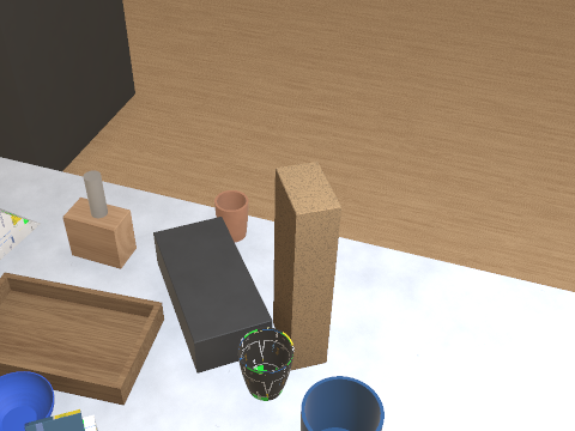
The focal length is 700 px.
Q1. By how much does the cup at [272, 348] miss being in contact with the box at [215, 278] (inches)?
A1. ~0.5 inches.

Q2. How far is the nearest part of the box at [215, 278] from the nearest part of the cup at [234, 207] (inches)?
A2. ~0.3 inches.

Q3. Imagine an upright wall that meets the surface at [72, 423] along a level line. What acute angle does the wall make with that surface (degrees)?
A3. ~32 deg.

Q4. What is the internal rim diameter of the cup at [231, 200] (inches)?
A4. ~1.6 inches.

